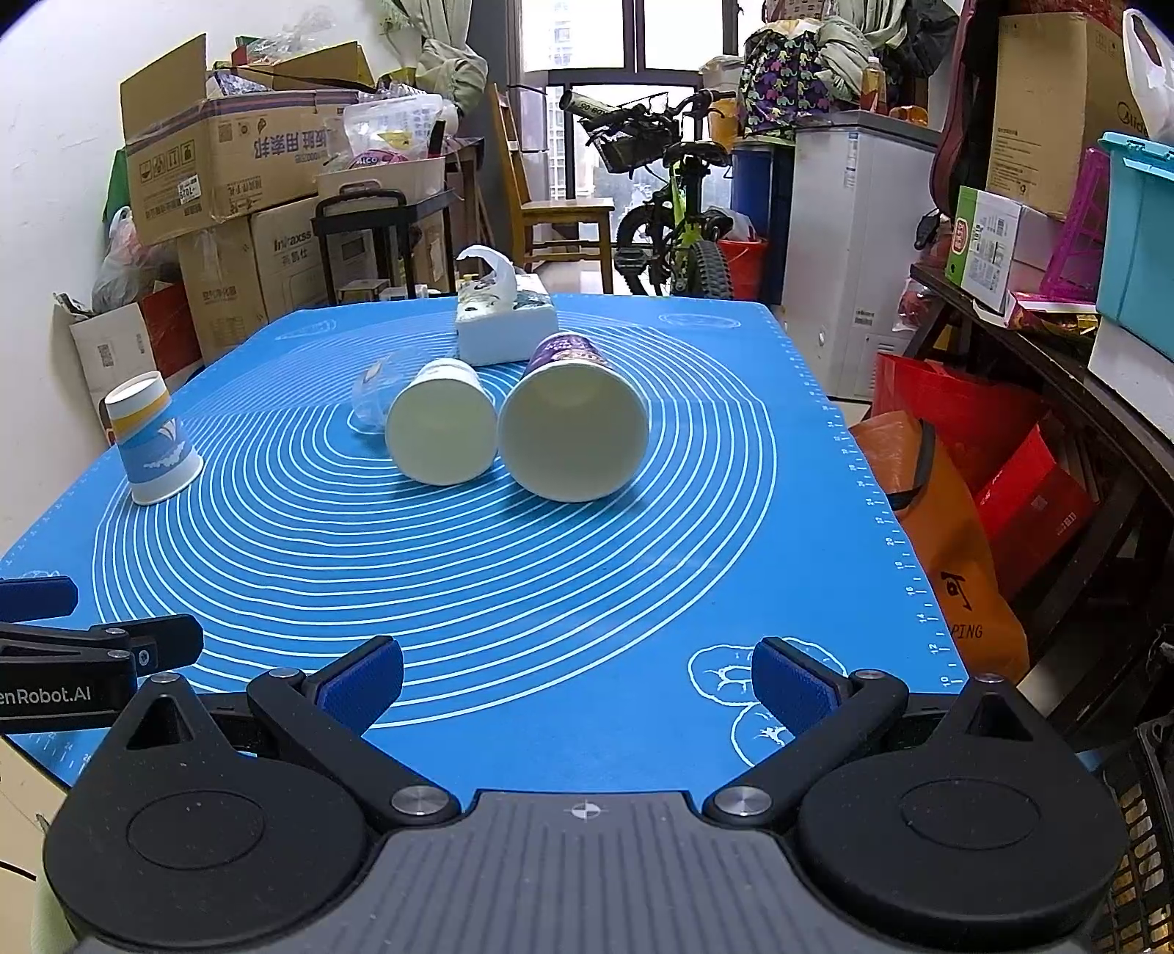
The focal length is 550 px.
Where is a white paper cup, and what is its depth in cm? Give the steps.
Location: (572, 428)
Endpoints: (514, 388), (640, 463)
Span in the image = √((640 - 514)² + (463 - 388)²) = 147 px
True span ≈ 7.8 cm
Distance = focal length · true span / span in the image = 550 · 7.8 / 147 = 29.2 cm
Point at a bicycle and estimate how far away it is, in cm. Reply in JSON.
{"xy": [629, 144], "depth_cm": 126.0}
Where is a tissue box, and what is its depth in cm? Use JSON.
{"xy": [491, 336], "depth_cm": 45.1}
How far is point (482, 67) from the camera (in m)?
1.34
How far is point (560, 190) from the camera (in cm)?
271.5
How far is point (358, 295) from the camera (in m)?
0.92
